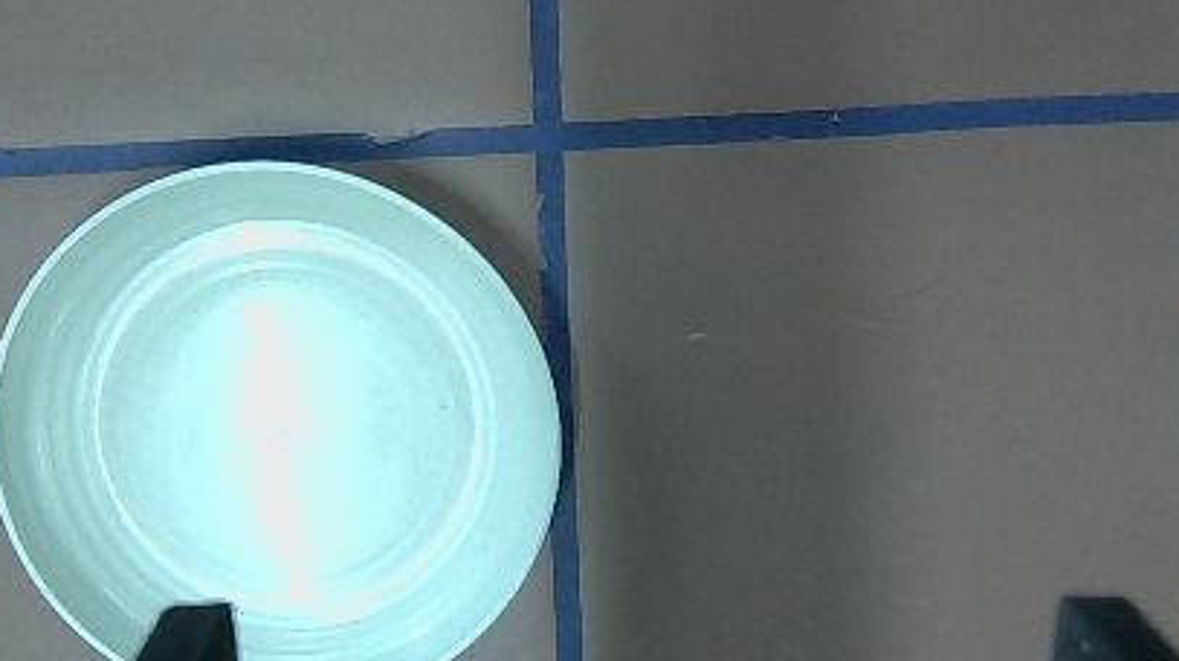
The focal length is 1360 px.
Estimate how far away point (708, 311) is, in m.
0.485
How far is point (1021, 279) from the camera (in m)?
0.483
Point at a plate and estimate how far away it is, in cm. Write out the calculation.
Location: (273, 401)
Endpoints: (5, 341), (545, 525)
Size in the image = √((545 − 5)² + (525 − 341)²) = 570 px
True size ≈ 19.7 cm
Distance = focal length × true size ÷ size in the image = 1360 × 19.7 ÷ 570 = 47.0 cm
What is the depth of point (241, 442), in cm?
48.7
